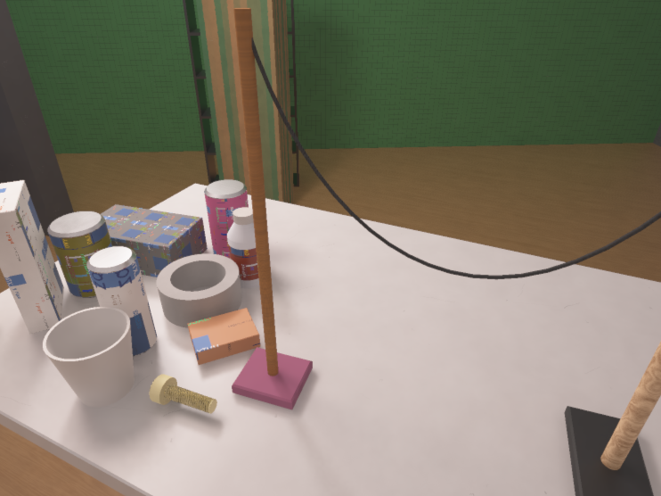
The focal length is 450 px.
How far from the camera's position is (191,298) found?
58.8 centimetres

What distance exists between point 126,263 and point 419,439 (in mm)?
369

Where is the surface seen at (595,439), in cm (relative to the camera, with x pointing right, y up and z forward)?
(26.2, -18.9, 45.5)

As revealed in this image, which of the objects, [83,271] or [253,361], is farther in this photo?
[83,271]

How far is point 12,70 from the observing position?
1779mm

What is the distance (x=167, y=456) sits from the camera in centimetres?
44.9

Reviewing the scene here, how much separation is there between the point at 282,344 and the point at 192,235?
261 mm

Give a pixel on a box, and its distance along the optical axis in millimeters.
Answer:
[23, 254], 546 millimeters

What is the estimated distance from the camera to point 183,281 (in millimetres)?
666

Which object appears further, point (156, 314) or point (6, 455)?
point (6, 455)

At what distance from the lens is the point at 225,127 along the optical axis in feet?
7.335

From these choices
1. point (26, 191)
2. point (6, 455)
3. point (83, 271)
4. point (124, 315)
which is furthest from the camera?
point (6, 455)

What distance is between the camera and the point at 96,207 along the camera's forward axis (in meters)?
2.406

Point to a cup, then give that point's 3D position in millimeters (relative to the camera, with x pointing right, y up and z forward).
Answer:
(89, 338), at (-280, -105, 522)

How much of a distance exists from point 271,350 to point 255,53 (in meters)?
0.303

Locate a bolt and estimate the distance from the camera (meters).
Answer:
(170, 392), 0.491 meters

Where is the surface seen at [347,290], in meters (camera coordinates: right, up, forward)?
(0.026, -0.064, 0.686)

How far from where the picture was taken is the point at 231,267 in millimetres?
651

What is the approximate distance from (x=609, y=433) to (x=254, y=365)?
380 mm

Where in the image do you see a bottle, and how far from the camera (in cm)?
[244, 247], 64.9 cm

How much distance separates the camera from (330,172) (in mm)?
2832
